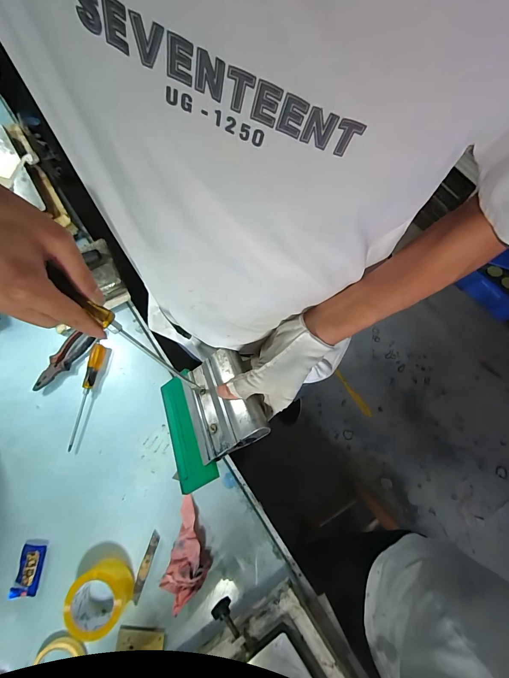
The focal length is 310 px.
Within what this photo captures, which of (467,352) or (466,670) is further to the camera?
(467,352)

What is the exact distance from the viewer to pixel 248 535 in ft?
2.072

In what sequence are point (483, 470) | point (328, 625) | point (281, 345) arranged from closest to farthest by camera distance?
point (281, 345)
point (328, 625)
point (483, 470)

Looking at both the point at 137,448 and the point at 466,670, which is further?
the point at 137,448

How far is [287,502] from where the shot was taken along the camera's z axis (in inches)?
50.62

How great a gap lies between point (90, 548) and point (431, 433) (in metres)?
1.397

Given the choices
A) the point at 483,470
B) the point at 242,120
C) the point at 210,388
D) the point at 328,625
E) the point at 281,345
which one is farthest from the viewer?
the point at 483,470

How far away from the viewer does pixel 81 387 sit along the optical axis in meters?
0.715

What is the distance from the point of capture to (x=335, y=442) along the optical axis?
1405 millimetres

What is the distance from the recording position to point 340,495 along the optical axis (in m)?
1.305

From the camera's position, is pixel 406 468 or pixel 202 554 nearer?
pixel 202 554

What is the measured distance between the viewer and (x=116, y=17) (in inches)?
5.35

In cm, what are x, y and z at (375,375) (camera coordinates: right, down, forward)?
(59.1, 17.8, 149.6)

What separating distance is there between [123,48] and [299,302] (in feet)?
0.784

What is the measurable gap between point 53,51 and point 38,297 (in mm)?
154

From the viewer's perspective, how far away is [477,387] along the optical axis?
148.9 centimetres

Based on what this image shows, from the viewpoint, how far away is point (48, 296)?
0.792 feet

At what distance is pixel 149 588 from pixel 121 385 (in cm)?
41.7

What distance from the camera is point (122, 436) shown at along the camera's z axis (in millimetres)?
697

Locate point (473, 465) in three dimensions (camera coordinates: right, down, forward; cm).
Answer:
(98.2, 56.7, 137.7)

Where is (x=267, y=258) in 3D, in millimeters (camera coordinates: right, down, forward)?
(11, -68, 260)

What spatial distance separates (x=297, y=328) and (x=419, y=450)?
1.374 metres

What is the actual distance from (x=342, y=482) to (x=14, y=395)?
1.226 metres
